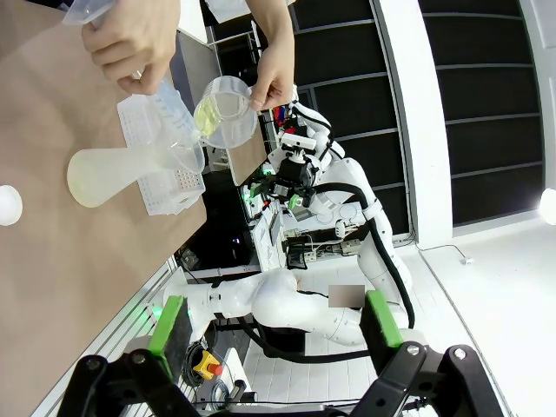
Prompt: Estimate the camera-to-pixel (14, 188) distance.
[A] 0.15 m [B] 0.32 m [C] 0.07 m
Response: [B] 0.32 m

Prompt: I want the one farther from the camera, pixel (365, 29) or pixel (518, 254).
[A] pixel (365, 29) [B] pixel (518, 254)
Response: [A] pixel (365, 29)

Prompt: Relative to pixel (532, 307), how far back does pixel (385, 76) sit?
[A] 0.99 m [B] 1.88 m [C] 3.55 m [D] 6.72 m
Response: [B] 1.88 m

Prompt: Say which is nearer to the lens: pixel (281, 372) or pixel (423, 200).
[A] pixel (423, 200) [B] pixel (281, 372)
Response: [B] pixel (281, 372)

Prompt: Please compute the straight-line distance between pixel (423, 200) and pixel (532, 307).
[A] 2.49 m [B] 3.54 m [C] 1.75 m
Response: [A] 2.49 m

